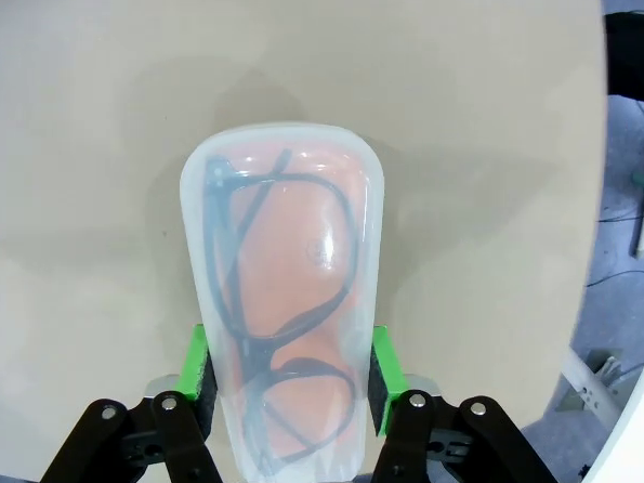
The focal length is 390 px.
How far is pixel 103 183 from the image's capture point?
143 mm

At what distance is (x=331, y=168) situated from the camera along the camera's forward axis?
108 mm

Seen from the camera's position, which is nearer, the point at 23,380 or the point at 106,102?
the point at 106,102

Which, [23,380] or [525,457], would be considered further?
[23,380]

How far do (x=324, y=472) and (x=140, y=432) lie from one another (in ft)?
0.279

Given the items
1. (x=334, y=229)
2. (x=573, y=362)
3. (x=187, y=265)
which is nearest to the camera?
(x=334, y=229)

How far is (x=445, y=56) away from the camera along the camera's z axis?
0.453ft

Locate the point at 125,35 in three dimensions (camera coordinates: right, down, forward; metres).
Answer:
(-0.074, -0.079, 0.120)

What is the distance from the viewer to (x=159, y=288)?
0.165 metres

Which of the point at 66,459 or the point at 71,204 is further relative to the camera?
the point at 71,204

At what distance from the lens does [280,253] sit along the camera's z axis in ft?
0.371

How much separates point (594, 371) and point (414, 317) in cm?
203.6

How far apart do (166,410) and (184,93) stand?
4.31 inches

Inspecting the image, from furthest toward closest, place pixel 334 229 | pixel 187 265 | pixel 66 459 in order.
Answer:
pixel 187 265, pixel 334 229, pixel 66 459

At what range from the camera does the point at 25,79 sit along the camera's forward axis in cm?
11.9

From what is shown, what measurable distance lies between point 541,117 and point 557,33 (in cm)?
4.2

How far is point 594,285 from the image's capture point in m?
1.350

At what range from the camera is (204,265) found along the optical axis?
4.49 inches

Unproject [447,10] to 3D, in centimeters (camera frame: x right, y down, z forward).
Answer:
(5.0, -9.1, 13.0)

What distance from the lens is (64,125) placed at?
5.14 inches

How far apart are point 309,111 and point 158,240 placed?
82 mm

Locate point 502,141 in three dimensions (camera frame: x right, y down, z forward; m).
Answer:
(0.079, -0.044, 0.155)
